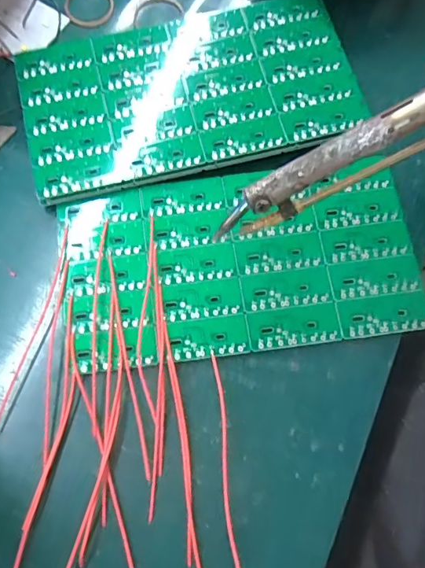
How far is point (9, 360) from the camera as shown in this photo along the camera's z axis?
239 millimetres

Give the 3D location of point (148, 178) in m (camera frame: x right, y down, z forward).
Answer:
(-0.036, -0.060, 0.254)

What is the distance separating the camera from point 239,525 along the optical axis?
9.00 inches

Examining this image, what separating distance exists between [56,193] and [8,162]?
0.048m

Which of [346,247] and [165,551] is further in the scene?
[346,247]

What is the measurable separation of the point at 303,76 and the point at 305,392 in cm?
18.1

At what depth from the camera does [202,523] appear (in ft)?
0.743

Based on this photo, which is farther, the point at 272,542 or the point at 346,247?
the point at 346,247

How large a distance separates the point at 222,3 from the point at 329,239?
0.598 feet

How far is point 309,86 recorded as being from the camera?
0.269 m

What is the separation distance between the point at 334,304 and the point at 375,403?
0.054 metres

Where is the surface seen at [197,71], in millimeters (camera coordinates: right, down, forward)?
(-9, -129, 271)

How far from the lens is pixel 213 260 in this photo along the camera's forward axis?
0.251 m

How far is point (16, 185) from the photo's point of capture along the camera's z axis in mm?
261

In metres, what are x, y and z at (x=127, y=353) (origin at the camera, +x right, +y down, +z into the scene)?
(-0.044, 0.035, 0.236)

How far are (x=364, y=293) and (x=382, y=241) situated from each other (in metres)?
0.032

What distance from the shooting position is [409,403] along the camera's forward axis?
369 mm

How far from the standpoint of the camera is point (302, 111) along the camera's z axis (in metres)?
0.264

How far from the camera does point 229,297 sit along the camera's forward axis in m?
0.246

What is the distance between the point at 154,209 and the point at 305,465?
155 mm

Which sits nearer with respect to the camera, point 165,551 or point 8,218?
point 165,551
